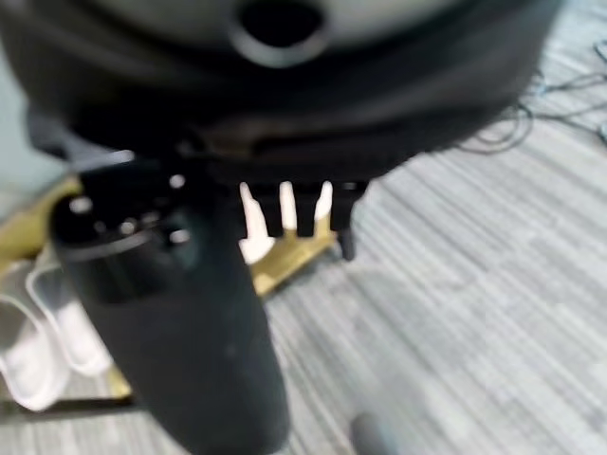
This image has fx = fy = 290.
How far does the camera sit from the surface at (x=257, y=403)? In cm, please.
6.9 centimetres.

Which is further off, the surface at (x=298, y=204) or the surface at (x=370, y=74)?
The surface at (x=298, y=204).

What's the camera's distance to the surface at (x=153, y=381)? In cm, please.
6.0 centimetres.

